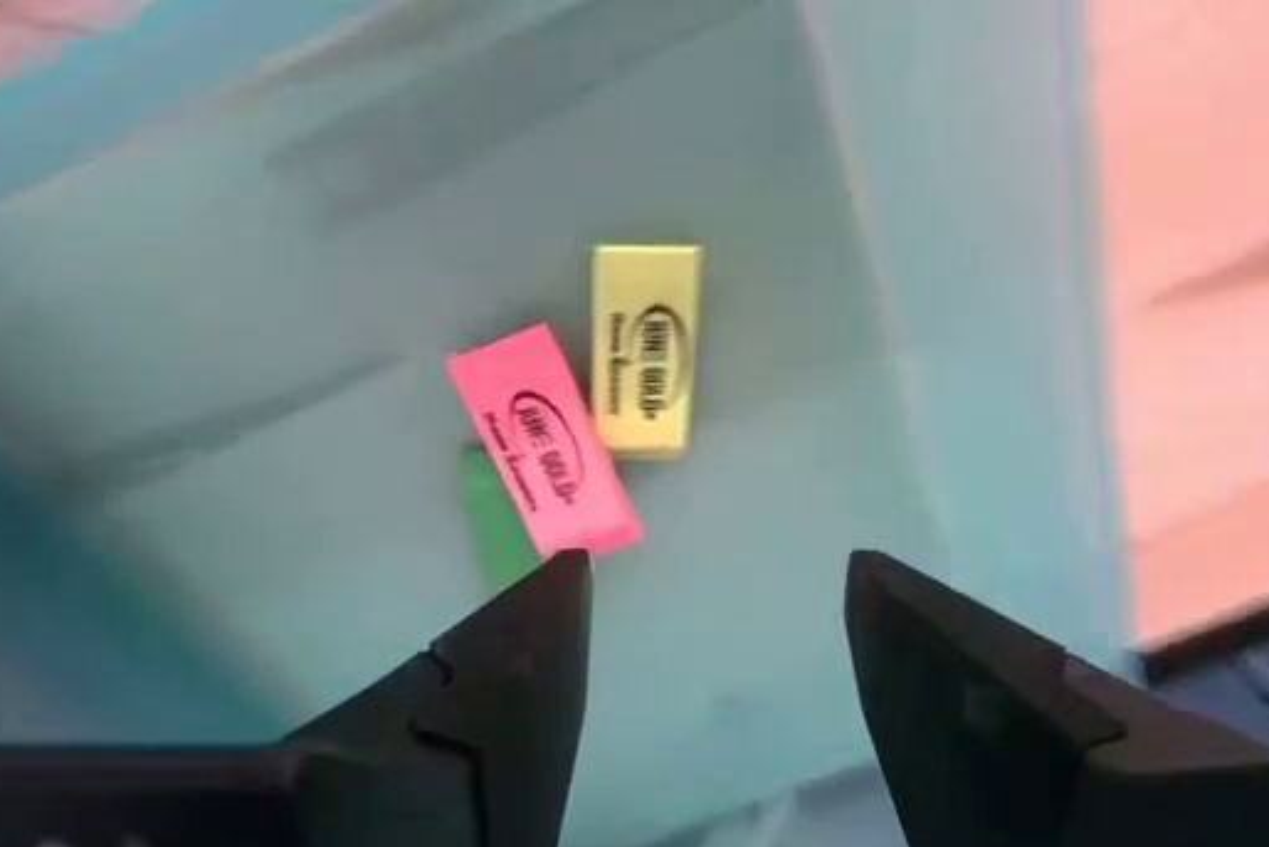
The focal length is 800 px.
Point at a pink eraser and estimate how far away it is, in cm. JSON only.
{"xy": [544, 443], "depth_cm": 16.6}
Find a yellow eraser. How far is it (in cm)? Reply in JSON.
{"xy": [645, 346], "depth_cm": 16.1}
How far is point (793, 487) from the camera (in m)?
0.194
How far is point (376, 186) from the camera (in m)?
0.145
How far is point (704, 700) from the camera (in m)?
0.232
